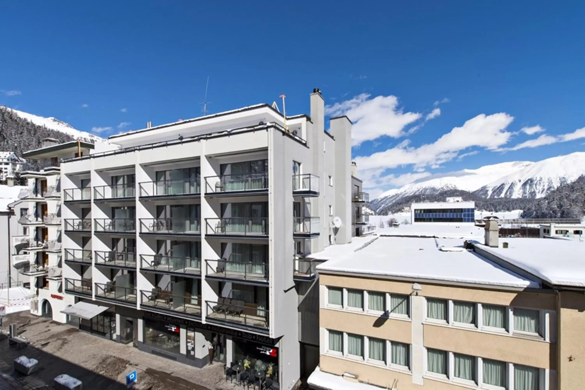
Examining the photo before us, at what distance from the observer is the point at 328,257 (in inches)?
696

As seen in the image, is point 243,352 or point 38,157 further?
point 38,157

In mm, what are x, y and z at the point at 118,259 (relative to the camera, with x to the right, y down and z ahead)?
(-14344, 5324, 22641)

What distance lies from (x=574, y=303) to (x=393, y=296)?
20.5ft

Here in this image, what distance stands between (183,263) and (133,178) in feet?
28.1

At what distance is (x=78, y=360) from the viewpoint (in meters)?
19.5

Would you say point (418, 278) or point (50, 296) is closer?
point (418, 278)

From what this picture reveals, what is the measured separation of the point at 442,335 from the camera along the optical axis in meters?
12.0

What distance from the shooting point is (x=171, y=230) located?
19.7 m

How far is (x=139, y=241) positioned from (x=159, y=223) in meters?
1.88

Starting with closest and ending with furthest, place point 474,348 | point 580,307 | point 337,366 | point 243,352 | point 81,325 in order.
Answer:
point 580,307
point 474,348
point 337,366
point 243,352
point 81,325

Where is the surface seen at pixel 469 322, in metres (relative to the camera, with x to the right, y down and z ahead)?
(7.57, 5.43, 11.70)

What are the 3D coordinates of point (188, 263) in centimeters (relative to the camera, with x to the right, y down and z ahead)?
(-742, 490, 1959)

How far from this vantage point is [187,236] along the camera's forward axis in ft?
58.7

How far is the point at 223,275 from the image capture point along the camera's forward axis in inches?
661

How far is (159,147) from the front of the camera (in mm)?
19172

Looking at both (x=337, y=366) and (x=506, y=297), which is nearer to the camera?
(x=506, y=297)

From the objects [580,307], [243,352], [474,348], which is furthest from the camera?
[243,352]

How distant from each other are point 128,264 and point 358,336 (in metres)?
17.6

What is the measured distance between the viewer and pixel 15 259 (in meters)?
31.4

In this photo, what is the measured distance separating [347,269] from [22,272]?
3335cm

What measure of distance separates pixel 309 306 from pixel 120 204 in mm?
17373

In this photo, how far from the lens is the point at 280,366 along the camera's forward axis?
15898 mm
